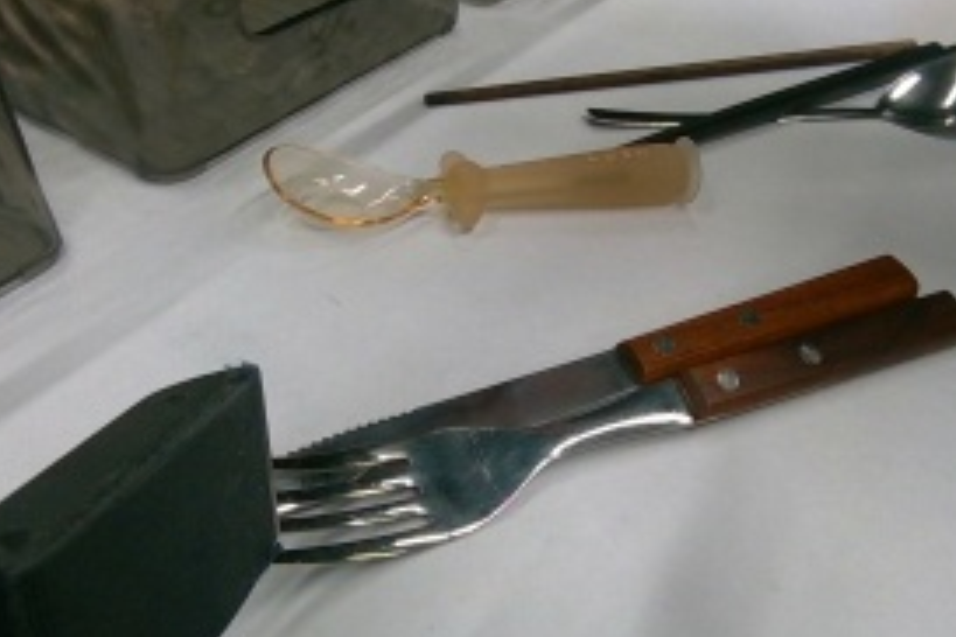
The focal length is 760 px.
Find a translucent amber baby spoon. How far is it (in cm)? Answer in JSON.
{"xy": [341, 190], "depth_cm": 22.5}
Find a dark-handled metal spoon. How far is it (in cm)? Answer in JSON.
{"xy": [943, 92], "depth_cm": 30.9}
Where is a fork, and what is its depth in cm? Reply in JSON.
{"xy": [379, 502], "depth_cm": 15.4}
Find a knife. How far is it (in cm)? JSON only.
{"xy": [534, 400], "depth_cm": 17.7}
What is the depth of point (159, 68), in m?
0.196
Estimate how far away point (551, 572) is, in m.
0.154
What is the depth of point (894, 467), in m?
0.188
